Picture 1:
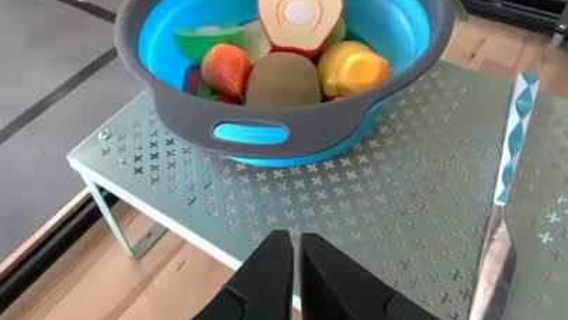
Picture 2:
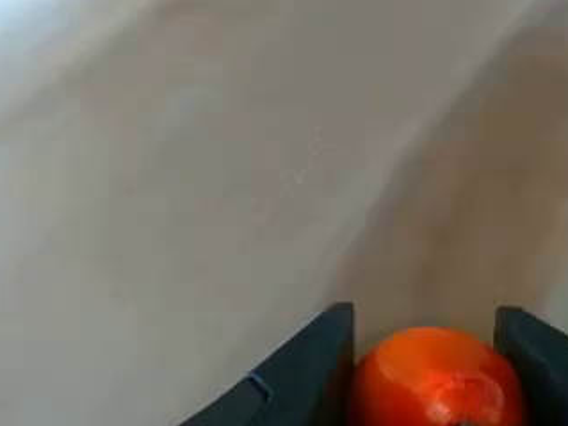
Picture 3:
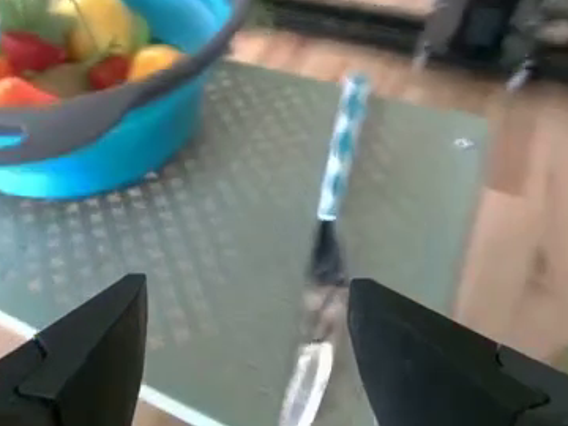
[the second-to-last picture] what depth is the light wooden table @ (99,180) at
0.124 meters
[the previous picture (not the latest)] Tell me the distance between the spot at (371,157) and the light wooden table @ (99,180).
0.057 meters
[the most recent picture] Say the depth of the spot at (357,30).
0.671 meters
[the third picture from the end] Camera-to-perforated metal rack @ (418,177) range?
0.290 meters
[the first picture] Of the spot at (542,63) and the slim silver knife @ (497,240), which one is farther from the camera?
the spot at (542,63)
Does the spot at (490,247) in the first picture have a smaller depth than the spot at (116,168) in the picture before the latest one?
no
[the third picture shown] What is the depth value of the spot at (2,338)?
0.358 meters
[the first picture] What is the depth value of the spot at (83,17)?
2.306 meters
